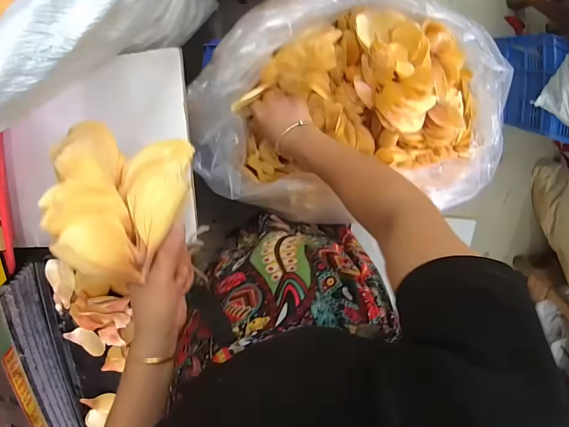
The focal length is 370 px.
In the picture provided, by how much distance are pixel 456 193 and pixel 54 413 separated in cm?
81.9

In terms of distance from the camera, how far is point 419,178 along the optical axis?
0.60 meters

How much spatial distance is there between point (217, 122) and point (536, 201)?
1.49m

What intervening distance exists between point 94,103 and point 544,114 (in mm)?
1169

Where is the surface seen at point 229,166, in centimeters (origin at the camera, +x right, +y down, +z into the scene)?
(-8.1, -7.0, 54.9)

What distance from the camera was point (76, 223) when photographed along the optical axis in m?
0.25

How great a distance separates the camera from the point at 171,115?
0.46 m

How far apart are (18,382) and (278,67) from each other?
661mm

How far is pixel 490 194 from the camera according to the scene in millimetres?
1537

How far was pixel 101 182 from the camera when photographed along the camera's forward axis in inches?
11.32

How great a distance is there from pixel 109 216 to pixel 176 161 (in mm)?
87

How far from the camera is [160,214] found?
307mm

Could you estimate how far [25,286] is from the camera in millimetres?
448

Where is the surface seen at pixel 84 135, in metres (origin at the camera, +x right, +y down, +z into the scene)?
(-0.187, -0.078, 0.309)

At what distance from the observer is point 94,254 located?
0.27m

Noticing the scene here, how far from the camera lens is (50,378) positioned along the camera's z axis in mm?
509

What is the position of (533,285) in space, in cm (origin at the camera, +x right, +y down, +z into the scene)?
(107.6, 27.4, 127.5)
